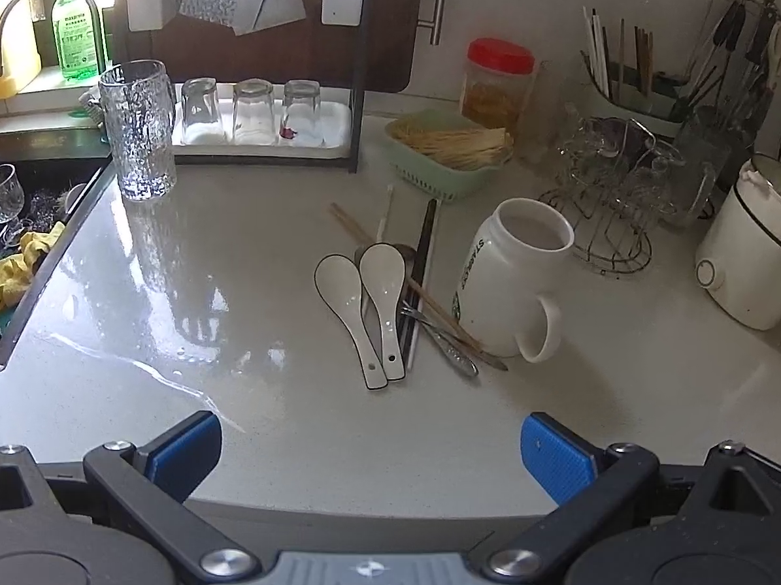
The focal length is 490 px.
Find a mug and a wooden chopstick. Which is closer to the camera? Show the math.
Mug: pixel (512, 269), depth: about 37.0 cm
Wooden chopstick: pixel (338, 213), depth: about 54.9 cm
Compare the depths: 37.0 < 54.9
Answer: mug
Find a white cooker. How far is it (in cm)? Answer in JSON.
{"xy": [774, 234], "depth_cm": 42.0}
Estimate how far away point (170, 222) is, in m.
0.52
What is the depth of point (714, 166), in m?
0.53
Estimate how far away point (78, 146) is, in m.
0.62
